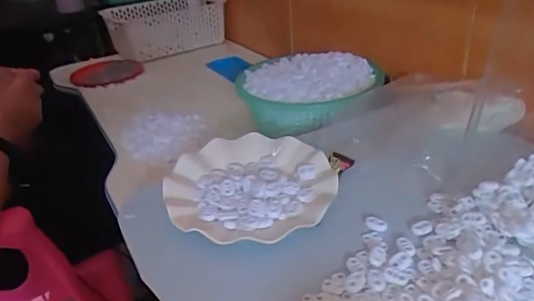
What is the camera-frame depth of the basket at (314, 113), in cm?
72.8
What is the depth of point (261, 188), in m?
0.48
